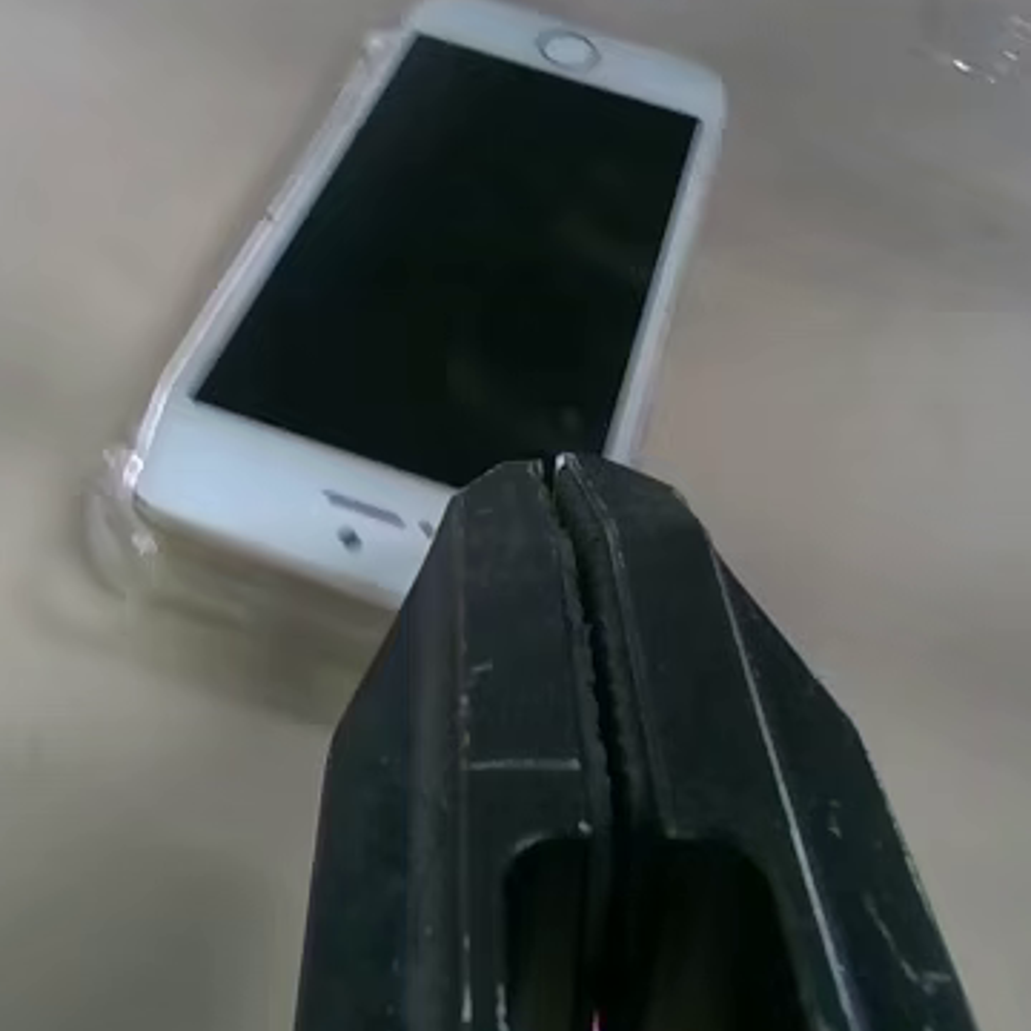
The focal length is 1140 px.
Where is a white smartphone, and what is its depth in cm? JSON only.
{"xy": [316, 390], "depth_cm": 13.6}
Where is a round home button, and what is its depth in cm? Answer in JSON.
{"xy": [571, 50], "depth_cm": 19.6}
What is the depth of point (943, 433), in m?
0.172
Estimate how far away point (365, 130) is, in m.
0.171
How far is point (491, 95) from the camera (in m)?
0.182
